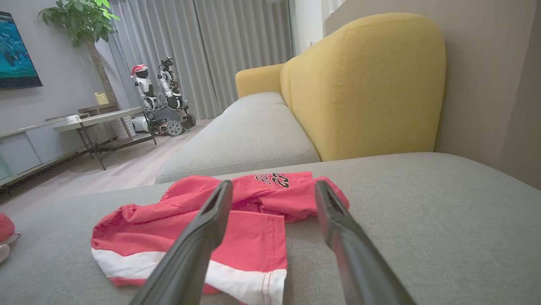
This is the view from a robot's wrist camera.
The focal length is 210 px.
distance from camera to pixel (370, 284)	59 mm
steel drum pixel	No steel drum in this image
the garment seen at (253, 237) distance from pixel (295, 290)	67 mm
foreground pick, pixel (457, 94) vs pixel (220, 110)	Pixel (457, 94)
